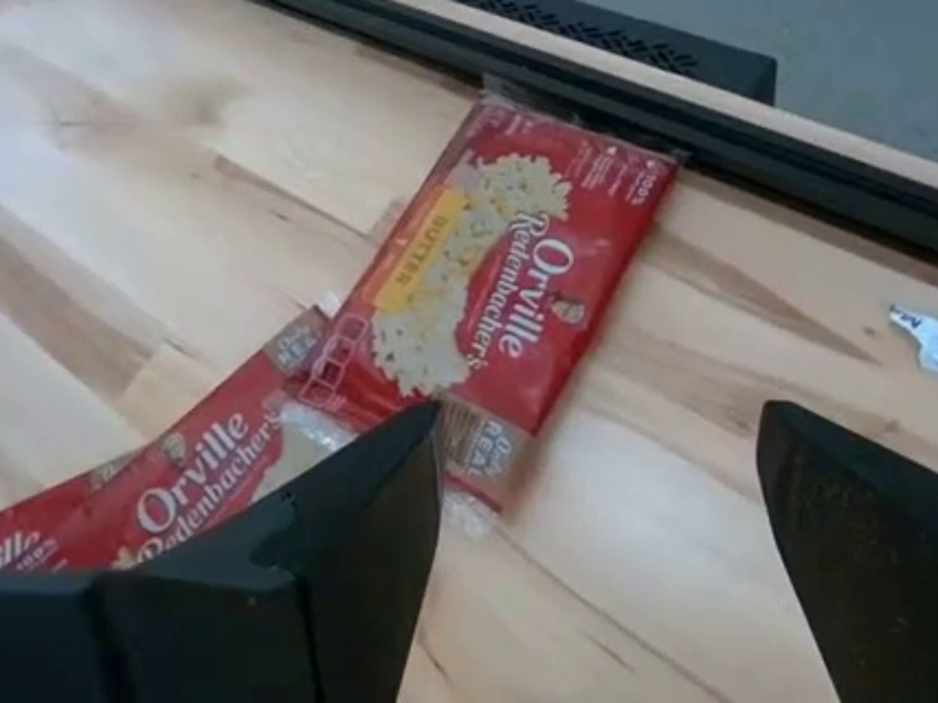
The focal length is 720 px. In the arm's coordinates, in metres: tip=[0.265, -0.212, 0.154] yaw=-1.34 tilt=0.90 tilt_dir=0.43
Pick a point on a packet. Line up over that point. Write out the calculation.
Packet: pixel (466, 326)
Going straight down, the gripper lands at: (688, 592)
Error right in the image ~ -0.077 m
Error up in the image ~ 0.101 m
Image right, in the arm's axes = (cos(yaw), sin(yaw)) = (cos(-1.34), sin(-1.34)) = (0.229, -0.973)
Image up, in the arm's axes = (-sin(yaw), cos(yaw)) = (0.973, 0.229)
Move = error right * image right + error up * image up = -0.077 * (0.229, -0.973) + 0.101 * (0.973, 0.229) = (0.081, 0.098) m
Goal = tip + move = (0.265, -0.212) + (0.081, 0.098) = (0.346, -0.114) m
Length of the move = sqrt(0.081**2 + 0.098**2) = 0.127 m
Lined up before the move (within 0.02 m)? 0.127 >= 0.02, so no
